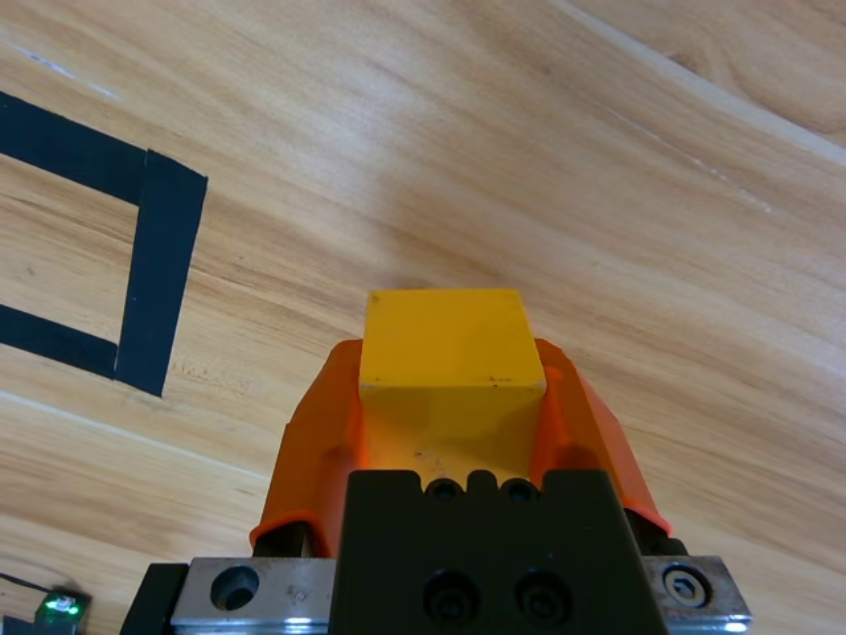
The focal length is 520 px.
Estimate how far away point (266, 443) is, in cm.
22.9
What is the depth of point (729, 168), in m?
0.156
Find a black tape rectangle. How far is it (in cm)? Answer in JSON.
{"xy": [40, 336], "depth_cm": 20.3}
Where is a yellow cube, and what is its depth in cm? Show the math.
Location: (451, 380)
Opposite edges: (360, 387), (545, 385)
Size in the image = sqrt((545 - 360)^2 + (387 - 385)^2) = 185 px
Actual size: about 4.2 cm
Depth = focal length * actual size / size in the image = 520 * 4.2 / 185 = 11.8 cm
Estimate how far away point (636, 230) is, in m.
0.168
